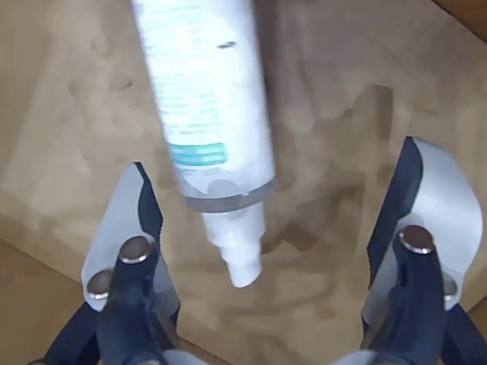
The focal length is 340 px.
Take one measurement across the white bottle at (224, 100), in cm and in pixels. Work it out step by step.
Physical size ≈ 3.6 cm
Edges: (157, 110), (265, 94)
Size in the image = √((265 - 157)² + (110 - 94)²) = 109 px
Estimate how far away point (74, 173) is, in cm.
16.7
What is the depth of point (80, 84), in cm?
15.3
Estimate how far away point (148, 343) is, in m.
0.064
